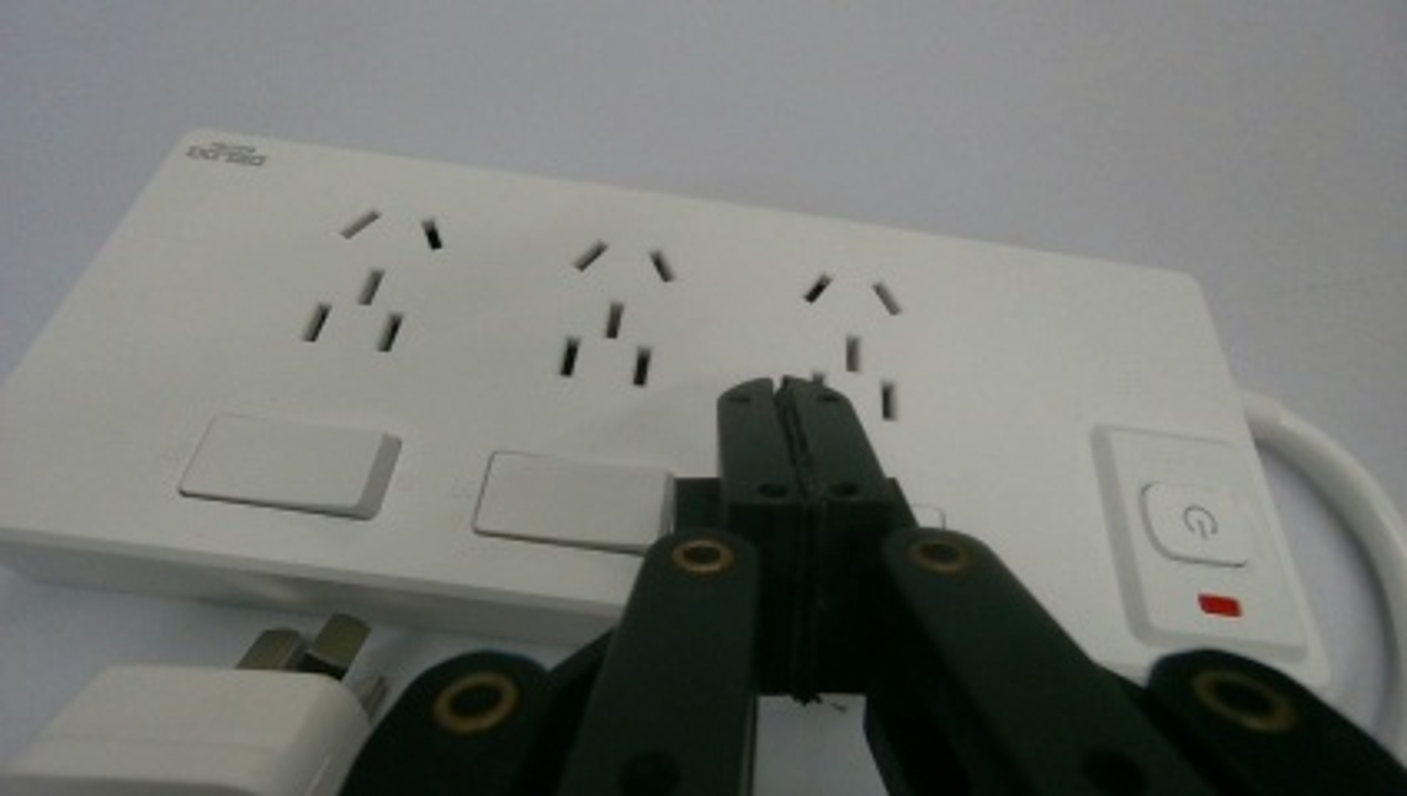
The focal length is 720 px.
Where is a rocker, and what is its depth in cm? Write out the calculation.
Pixel: (572, 499)
Edge pixels: (569, 546), (579, 464)
Span in pixels = sqrt((579 - 569)^2 + (546 - 464)^2) = 83 px
Physical span ≈ 1.3 cm
Distance = focal length * physical span / span in pixels = 720 * 1.3 / 83 = 11.3 cm
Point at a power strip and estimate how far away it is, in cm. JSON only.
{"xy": [499, 356], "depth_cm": 12.4}
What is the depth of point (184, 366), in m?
0.116
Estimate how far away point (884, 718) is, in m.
0.075
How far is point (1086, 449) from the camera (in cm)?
12.7
